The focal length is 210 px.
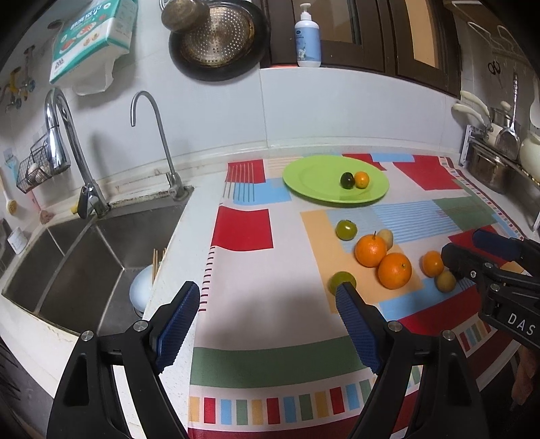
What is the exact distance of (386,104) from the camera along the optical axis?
0.41m

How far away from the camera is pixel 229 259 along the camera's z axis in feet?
0.84

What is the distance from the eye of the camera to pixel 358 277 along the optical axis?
221 millimetres

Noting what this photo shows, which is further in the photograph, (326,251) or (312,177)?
(312,177)

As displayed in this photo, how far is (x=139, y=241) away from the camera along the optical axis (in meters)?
0.48

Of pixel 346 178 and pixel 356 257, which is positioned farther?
pixel 346 178

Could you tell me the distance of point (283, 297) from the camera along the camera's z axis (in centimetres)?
21.3

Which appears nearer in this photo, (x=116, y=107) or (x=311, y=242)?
(x=311, y=242)

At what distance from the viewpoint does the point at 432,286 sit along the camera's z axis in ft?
0.62

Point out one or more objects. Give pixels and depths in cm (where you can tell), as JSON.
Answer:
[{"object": "green fruit", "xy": [342, 280]}, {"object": "sink", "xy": [84, 263]}, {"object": "patterned cloth", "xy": [270, 317], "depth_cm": 19.5}]

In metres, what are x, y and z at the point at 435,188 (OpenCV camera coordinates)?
(0.397, -0.096, 0.364)

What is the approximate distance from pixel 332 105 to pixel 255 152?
0.23 meters

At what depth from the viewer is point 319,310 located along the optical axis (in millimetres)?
195

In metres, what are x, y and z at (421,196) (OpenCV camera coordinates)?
(0.324, -0.070, 0.343)

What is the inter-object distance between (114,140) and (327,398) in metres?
0.68

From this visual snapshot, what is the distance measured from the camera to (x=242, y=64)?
1.099ft

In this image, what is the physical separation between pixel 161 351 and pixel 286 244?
226 millimetres

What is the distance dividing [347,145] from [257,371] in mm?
519
